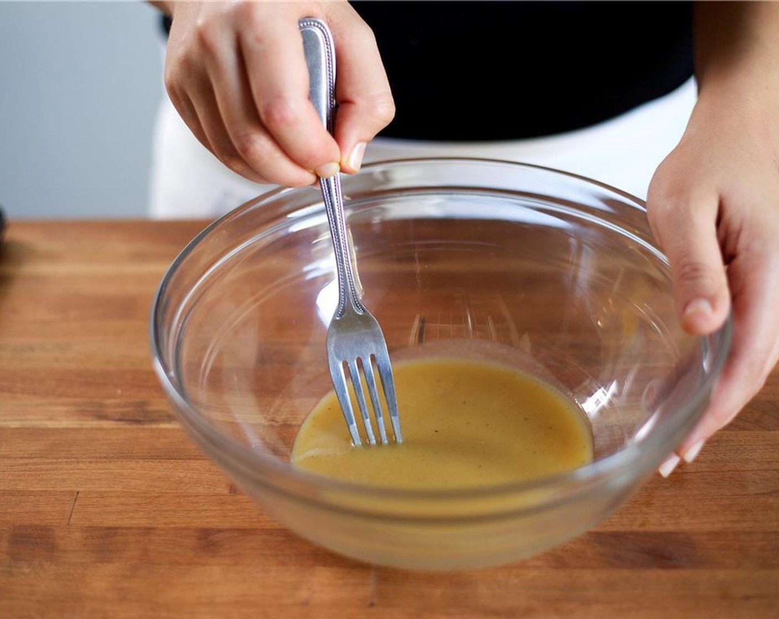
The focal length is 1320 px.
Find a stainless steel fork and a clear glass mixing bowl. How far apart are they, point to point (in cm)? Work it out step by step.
Stainless steel fork: at (348, 313), depth: about 57.0 cm
Clear glass mixing bowl: at (435, 299), depth: about 62.4 cm
Offset in the image plane: about 4.0 cm
Depth offset = 62.4 - 57.0 = 5.4 cm
Total distance = sqrt(offset in the image plane^2 + depth offset^2) = sqrt(4.0^2 + 5.4^2) = 6.7 cm
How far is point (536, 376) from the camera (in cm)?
59.7
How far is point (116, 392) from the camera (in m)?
0.600
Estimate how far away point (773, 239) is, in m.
0.515
